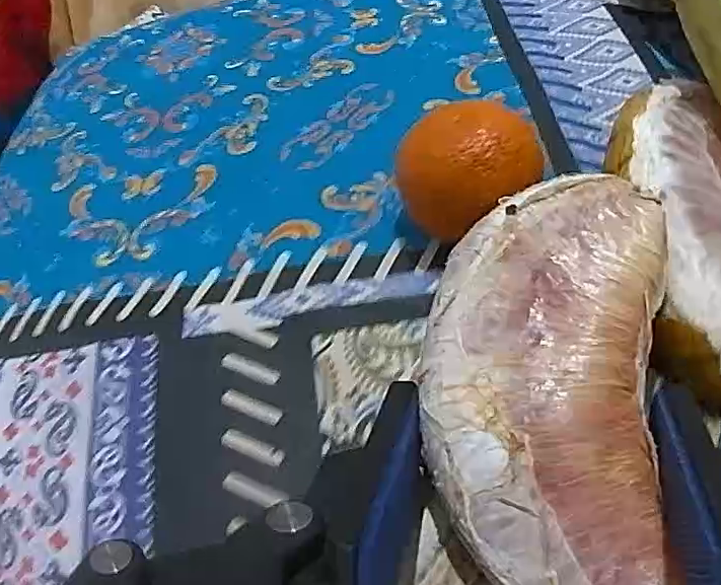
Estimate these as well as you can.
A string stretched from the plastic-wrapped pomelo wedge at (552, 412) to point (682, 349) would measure 3.6 cm.
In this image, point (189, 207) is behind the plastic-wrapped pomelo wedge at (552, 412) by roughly 8.1 cm.
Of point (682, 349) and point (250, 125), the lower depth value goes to point (682, 349).
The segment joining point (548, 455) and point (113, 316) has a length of 11.9 cm.
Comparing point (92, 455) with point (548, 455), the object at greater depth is point (92, 455).
